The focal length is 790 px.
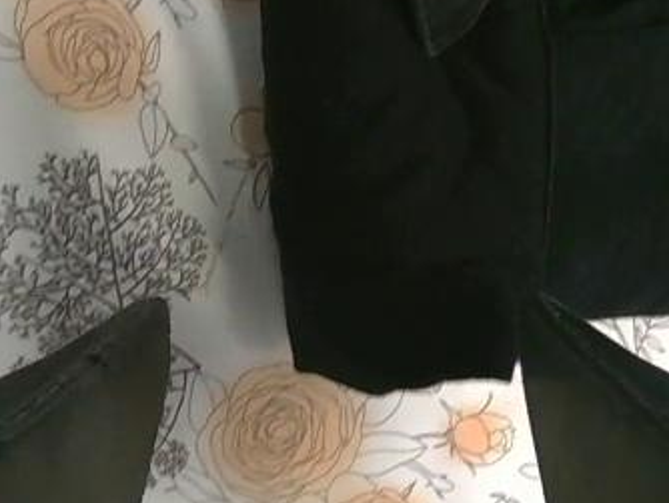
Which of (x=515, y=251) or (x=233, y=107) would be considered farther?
(x=233, y=107)

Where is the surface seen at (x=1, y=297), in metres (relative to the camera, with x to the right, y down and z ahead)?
(-0.076, 0.010, 0.180)

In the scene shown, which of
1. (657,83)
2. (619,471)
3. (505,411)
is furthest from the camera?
(505,411)

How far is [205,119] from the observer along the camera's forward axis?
0.598 feet

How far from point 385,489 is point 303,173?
0.333 feet

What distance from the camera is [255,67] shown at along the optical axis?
0.182m

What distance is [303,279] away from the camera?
0.546 ft

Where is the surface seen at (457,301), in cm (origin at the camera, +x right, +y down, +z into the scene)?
(2.5, 1.0, 16.0)

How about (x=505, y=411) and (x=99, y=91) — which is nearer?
(x=99, y=91)

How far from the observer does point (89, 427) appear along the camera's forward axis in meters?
0.106

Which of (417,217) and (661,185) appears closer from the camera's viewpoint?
(417,217)

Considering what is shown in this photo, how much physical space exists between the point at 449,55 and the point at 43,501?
10.9 cm

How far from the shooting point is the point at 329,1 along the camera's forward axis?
146mm

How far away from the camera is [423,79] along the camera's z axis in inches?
6.08

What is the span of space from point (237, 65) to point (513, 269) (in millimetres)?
78

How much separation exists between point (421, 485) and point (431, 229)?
93mm

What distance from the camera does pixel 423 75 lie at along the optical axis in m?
0.154

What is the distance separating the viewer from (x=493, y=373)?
0.162 m

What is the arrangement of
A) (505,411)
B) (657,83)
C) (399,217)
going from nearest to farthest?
(399,217), (657,83), (505,411)

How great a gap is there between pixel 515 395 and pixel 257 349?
0.075 meters

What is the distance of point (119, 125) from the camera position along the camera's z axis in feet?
0.583

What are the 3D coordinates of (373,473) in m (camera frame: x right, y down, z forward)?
(0.011, 0.060, 0.215)

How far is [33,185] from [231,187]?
0.145 feet
